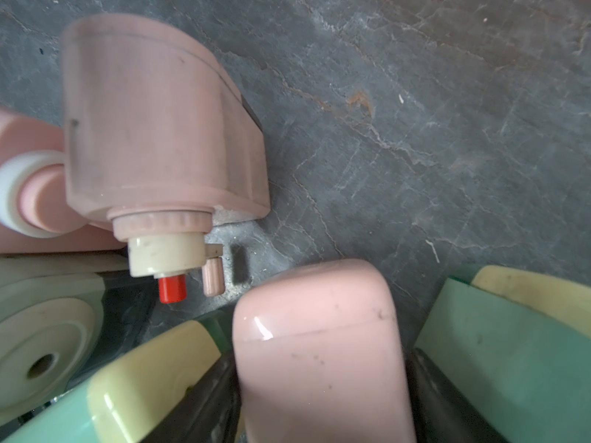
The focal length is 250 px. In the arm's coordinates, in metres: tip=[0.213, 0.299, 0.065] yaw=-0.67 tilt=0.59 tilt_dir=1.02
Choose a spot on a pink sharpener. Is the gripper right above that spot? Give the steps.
Pink sharpener: pixel (322, 346)
Spot straight below the gripper: (324, 361)
Offset right in the picture ≈ 0.002 m
Offset up in the picture ≈ 0.014 m
Picture right, in the arm's axes = (cos(yaw), sin(yaw)) = (cos(-0.67), sin(-0.67)) = (0.784, -0.621)
Picture up, in the arm's axes = (-sin(yaw), cos(yaw)) = (0.621, 0.784)
Move = offset right × picture right + offset up × picture up = 0.002 × (0.784, -0.621) + 0.014 × (0.621, 0.784) = (0.010, 0.010) m
Target = tip + move = (0.213, 0.299) + (0.010, 0.010) = (0.223, 0.309) m
Distance to move = √(0.010² + 0.010²) = 0.014 m
Lined up (within 0.02 m)? 0.014 < 0.02, so yes
